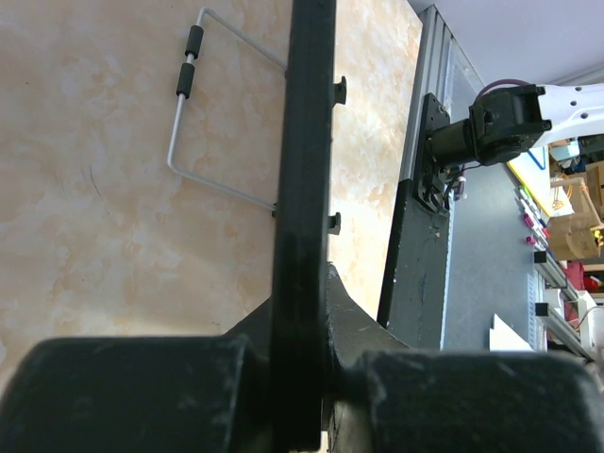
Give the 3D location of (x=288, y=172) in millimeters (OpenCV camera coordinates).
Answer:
(-3, -9, 63)

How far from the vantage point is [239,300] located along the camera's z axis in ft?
0.97

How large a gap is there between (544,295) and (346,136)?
71.1cm

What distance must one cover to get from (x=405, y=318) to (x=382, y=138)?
23.4cm

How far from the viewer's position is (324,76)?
6.7 cm

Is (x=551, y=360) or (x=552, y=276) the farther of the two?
(x=552, y=276)

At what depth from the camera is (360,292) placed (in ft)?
1.33

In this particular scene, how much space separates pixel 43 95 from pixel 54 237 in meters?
0.09

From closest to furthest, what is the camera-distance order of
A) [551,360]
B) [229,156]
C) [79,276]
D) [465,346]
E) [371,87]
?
1. [551,360]
2. [79,276]
3. [229,156]
4. [371,87]
5. [465,346]

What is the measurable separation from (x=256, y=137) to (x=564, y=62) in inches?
29.58

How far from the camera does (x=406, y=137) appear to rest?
543 millimetres

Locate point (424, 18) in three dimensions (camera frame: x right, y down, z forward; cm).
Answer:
(21.5, -38.2, 66.9)

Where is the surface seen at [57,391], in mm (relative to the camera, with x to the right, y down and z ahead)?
(-24, 16, 35)

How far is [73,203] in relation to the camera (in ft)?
0.73

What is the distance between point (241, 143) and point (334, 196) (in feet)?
0.41

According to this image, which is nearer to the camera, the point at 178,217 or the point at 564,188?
the point at 178,217

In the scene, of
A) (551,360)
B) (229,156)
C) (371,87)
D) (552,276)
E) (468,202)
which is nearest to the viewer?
(551,360)

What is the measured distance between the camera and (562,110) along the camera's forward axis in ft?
1.45

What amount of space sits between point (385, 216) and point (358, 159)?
0.08m

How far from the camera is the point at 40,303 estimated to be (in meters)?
0.20

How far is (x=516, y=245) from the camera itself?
2.560ft

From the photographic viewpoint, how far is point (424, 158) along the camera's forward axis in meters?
0.54

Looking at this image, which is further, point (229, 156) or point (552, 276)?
point (552, 276)
